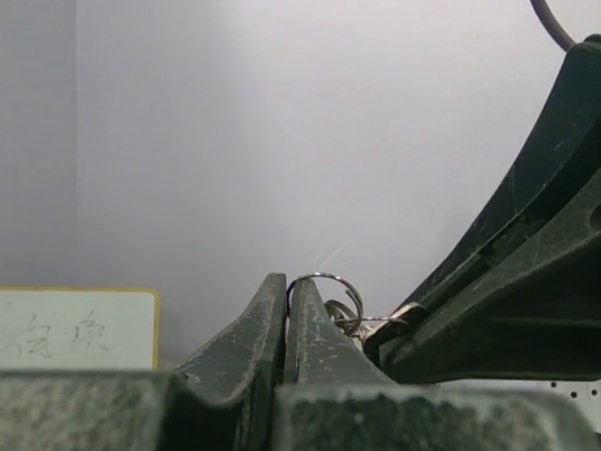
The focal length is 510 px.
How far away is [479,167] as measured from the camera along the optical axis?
72.6 cm

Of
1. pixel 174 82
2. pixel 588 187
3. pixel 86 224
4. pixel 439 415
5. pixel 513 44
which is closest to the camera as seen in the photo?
pixel 439 415

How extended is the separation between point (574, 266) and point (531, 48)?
62.7cm

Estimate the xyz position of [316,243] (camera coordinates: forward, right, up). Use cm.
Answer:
(80.9, 2.5, -2.8)

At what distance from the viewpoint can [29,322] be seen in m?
0.71

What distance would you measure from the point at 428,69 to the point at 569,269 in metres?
0.62

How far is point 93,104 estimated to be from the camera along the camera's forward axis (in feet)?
2.86

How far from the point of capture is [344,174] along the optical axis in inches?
30.65

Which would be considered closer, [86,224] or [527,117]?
[527,117]

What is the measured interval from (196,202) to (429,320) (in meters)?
0.73

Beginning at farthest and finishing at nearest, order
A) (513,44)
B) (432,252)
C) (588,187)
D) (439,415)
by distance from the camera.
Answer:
(432,252), (513,44), (588,187), (439,415)

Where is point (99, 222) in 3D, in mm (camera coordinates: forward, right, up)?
(907, -353, 6)

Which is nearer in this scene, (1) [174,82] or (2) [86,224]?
(1) [174,82]

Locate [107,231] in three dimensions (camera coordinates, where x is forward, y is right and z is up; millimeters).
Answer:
(906, -339, -10)

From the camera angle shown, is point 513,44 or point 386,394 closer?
point 386,394

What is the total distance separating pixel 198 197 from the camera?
0.85 metres

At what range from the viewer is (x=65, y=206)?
0.90 m

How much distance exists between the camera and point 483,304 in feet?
0.49

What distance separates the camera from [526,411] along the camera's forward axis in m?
0.03

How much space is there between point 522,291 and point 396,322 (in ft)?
0.13

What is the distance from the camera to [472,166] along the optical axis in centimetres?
72.8

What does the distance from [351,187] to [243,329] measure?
68.8 centimetres

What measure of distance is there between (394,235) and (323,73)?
26.5cm
